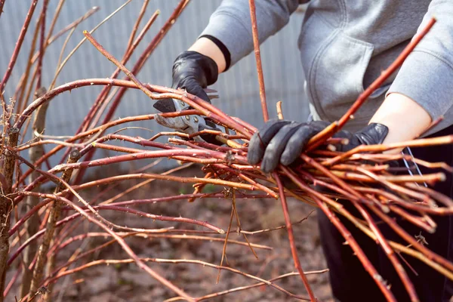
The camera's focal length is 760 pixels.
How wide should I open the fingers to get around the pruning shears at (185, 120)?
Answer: 6.8 cm, roughly.
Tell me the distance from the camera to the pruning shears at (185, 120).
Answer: I'd say 106.7 cm.
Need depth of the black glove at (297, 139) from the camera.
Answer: It's roughly 87.0 cm from the lens.
